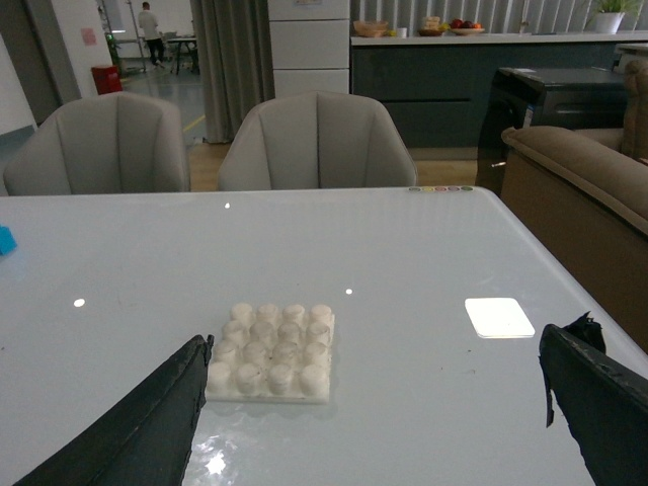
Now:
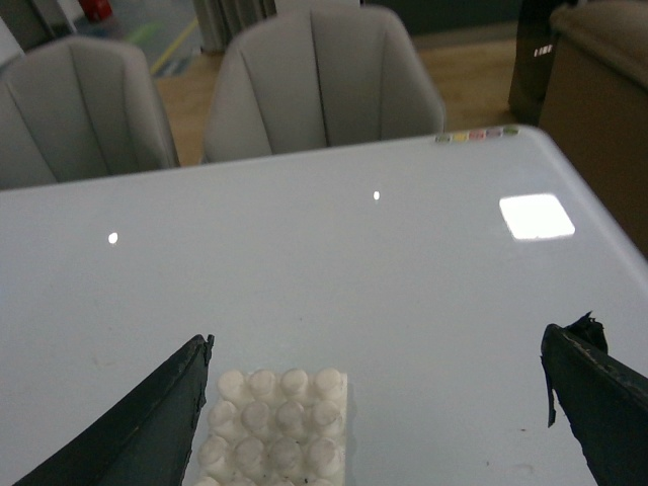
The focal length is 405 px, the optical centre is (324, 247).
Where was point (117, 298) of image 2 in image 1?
[140, 265]
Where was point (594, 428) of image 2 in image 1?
on the gripper
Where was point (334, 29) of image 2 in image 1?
[334, 107]
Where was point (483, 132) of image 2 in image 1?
[446, 187]
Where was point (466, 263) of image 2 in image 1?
[429, 259]
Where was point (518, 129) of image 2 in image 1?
[473, 187]
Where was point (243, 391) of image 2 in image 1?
[251, 315]
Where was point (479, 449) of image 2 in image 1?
[436, 360]
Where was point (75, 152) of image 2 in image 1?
[98, 180]
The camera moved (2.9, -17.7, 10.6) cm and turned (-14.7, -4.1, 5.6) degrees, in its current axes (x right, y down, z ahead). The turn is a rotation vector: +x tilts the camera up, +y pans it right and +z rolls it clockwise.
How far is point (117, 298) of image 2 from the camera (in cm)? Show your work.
In image 1: (140, 265)
Lens distortion: small
Without the rotation = (140, 265) rotated by (14.7, 4.1, -5.6) degrees = (169, 177)
Parallax in y = 177 - 298 = -121 px
Pixels from centre = 177 - 247 = -70 px
Depth = (focal length × move down - pixels from centre × move ahead) / parallax = (405 × (-17.7) - (-70) × 10.6) / (-121) = (-7168.5 - (-742)) / (-121) = -6426.5 / (-121) = 53.1 cm
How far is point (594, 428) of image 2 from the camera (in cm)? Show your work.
In image 1: it moves with the camera, so can't triangulate
Depth by eye ≈ 8.3 cm
